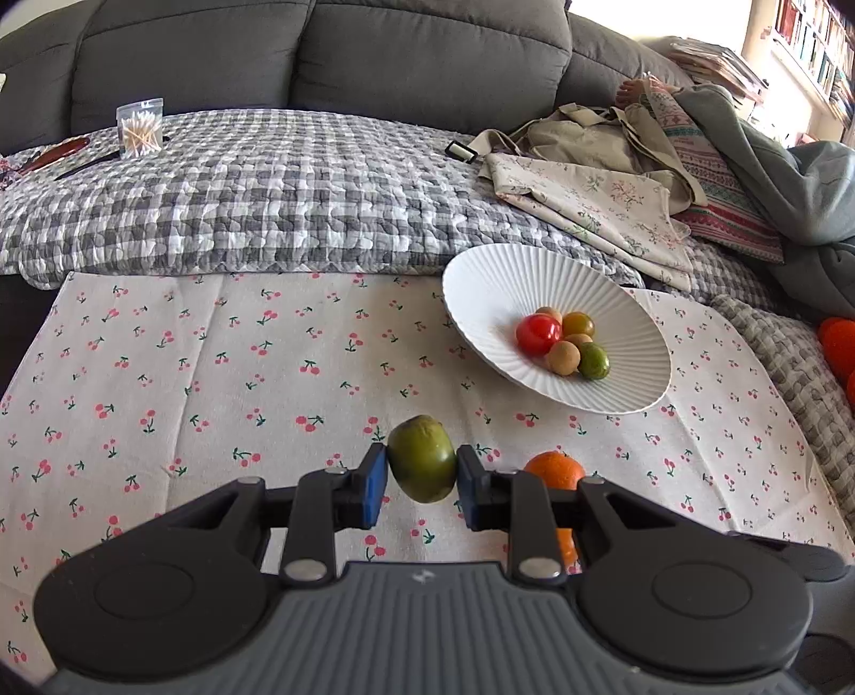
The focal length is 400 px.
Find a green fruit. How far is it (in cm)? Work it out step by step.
Location: (422, 465)
Edges: (405, 421), (441, 500)
Size in pixels = sqrt((441 - 405)^2 + (500 - 421)^2) = 87 px
Real size: about 3.3 cm
Distance = focal length * real size / size in pixels = 400 * 3.3 / 87 = 15.2 cm
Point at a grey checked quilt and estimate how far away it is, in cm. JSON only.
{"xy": [267, 193], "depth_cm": 34.7}
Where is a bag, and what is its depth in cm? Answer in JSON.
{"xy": [593, 177], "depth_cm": 54.9}
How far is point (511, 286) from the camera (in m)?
0.37
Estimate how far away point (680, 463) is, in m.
0.28
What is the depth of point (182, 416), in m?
0.23
